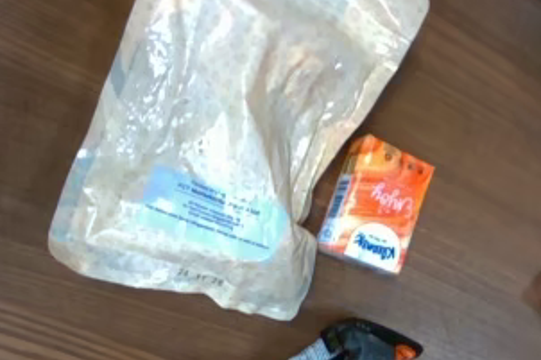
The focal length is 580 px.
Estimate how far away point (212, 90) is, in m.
0.315
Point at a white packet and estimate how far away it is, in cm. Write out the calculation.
Position in the image: (273, 24)
Opposite edges: (112, 70), (336, 152)
Span in pixels = √((336 - 112)² + (152 - 70)²) = 239 px
Actual span ≈ 13.3 cm
Distance = focal length × actual span / span in pixels = 580 × 13.3 / 239 = 32.3 cm
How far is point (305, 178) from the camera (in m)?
0.344
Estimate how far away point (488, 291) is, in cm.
42.4
